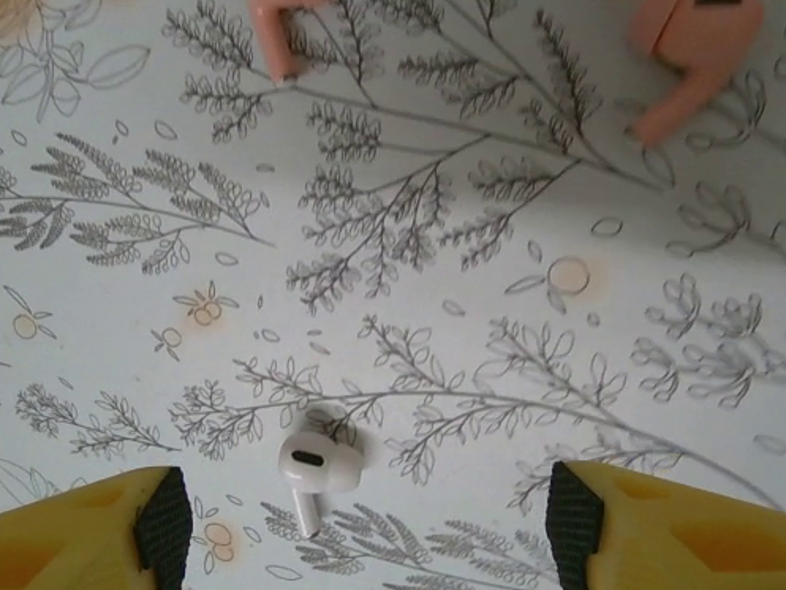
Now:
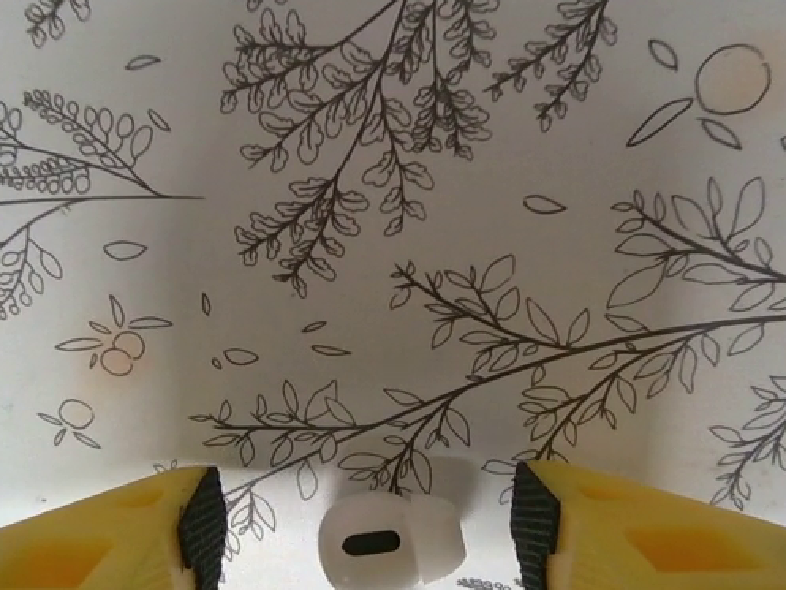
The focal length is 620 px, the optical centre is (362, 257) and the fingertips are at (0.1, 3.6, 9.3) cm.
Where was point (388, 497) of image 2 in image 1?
[326, 439]
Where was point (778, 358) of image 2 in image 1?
[563, 434]
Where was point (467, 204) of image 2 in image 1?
[413, 295]
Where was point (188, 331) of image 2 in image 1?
[246, 313]
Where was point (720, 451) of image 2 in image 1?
[519, 477]
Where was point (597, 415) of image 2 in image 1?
[455, 433]
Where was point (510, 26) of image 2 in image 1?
[458, 211]
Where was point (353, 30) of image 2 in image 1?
[376, 187]
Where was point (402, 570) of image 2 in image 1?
[320, 478]
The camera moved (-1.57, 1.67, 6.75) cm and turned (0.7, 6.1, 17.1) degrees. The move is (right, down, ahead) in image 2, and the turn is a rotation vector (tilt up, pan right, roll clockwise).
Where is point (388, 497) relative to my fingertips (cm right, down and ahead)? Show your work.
Same point in image 1: (326, 439)
Lens distortion: small
Corrected for the turn = (326, 439) rotated by (-0.7, -6.1, -17.1) degrees = (317, 461)
Disparity in x = 317 − 388 = -71 px
Pixels from centre = 317 − 362 = -45 px
Depth = (focal length × move right − pixels from centre × move ahead) / disparity = (620 × (-1.57) − (-45) × 6.75) / (-71) = (-973.4 − (-303.75)) / (-71) = -669.65 / (-71) = 9.4 cm
Right of the camera = (x − centre x) × depth / focal length = (388 − 362) × 9.4 / 620 = 0.4 cm
Down from the camera = (y − centre y) × depth / focal length = (497 − 257) × 9.4 / 620 = 3.6 cm
From the fingertips = (right, down, depth) − fingertips = (0.4, 3.6, 9.4) − (0.1, 3.6, 9.3) = (0.3, 0.0, 0.1) cm
Between the fingers? yes
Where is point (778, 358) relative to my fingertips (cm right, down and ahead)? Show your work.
Same point in image 1: (563, 434)
Lens distortion: small
Corrected for the turn = (563, 434) rotated by (-0.7, -6.1, -17.1) degrees = (536, 381)
Disparity in x = 536 − 778 = -242 px
Pixels from centre = 536 − 362 = 174 px
Depth = (focal length × move right − pixels from centre × move ahead) / disparity = (620 × (-1.57) − 174 × 6.75) / (-242) = (-973.4 − 1174.5) / (-242) = -2147.9 / (-242) = 8.9 cm
Right of the camera = (x − centre x) × depth / focal length = (778 − 362) × 8.9 / 620 = 6.0 cm
Down from the camera = (y − centre y) × depth / focal length = (358 − 257) × 8.9 / 620 = 1.4 cm
From the fingertips = (right, down, depth) − fingertips = (6.0, 1.4, 8.9) − (0.1, 3.6, 9.3) = (5.9, -2.2, -0.4) cm
Between the fingers? no
